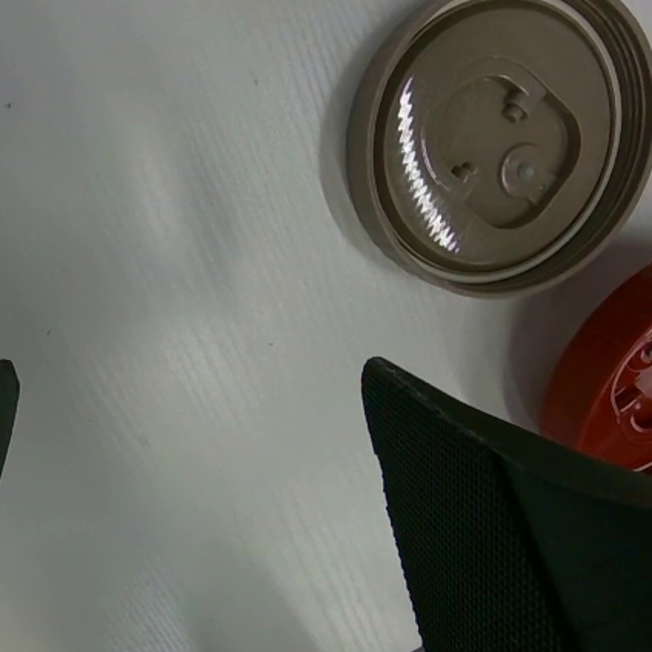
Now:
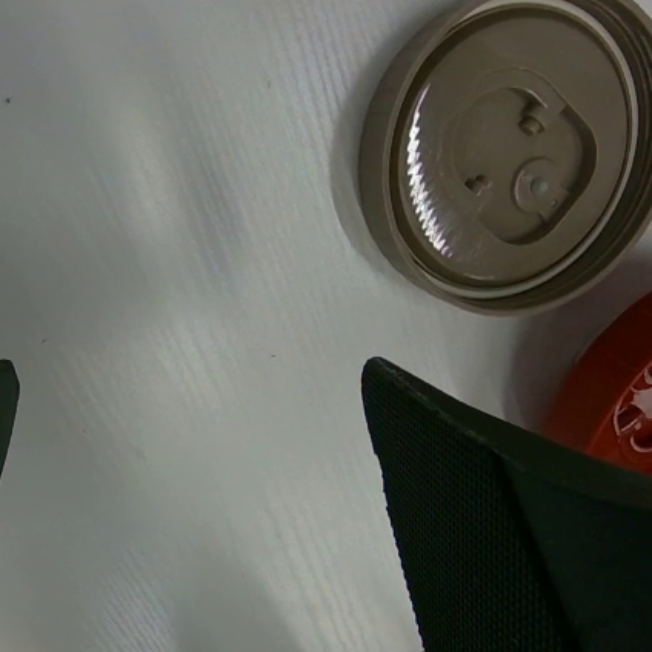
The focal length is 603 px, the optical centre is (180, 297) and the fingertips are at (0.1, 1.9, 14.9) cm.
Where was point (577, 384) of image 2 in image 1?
[571, 362]
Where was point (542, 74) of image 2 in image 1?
[521, 63]
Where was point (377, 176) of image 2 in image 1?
[363, 167]
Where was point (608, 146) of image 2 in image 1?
[592, 131]
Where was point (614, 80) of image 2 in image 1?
[594, 66]
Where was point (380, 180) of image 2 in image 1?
[366, 172]
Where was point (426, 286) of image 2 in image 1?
[418, 273]
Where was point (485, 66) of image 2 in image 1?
[464, 57]
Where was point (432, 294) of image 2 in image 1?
[425, 280]
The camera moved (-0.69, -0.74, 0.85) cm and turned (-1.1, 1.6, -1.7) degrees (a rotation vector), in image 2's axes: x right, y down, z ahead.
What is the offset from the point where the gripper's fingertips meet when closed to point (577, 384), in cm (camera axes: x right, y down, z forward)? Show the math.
In image 1: (571, 362)
Lens distortion: small
Corrected for the turn = (571, 362) rotated by (1.1, -1.6, 1.7) degrees = (545, 360)
Parallax in x = 545 - 577 = -32 px
Pixels from centre = 545 - 180 = 365 px
Depth = (focal length * move right - pixels from centre * move ahead) / parallax = (603 * (-0.69) - 365 * 0.85) / (-32) = (-416.07 - 310.25) / (-32) = -726.32 / (-32) = 22.7 cm
Right of the camera ~ 15.2 cm
Down from the camera ~ 3.3 cm
Offset = (right, down, depth) - fingertips = (15.2, 3.3, 22.7) - (0.1, 1.9, 14.9) = (15.1, 1.4, 7.8) cm
Between the fingers? no
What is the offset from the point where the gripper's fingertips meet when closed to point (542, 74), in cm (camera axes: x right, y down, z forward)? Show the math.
In image 1: (521, 63)
Lens distortion: small
Corrected for the turn = (521, 63) rotated by (1.1, -1.6, 1.7) degrees = (508, 63)
Parallax in x = 508 - 542 = -34 px
Pixels from centre = 508 - 180 = 328 px
Depth = (focal length * move right - pixels from centre * move ahead) / parallax = (603 * (-0.69) - 328 * 0.85) / (-34) = (-416.07 - 278.8) / (-34) = -694.87 / (-34) = 20.4 cm
Right of the camera ~ 12.4 cm
Down from the camera ~ -7.7 cm
Offset = (right, down, depth) - fingertips = (12.4, -7.7, 20.4) - (0.1, 1.9, 14.9) = (12.3, -9.6, 5.5) cm
Between the fingers? no
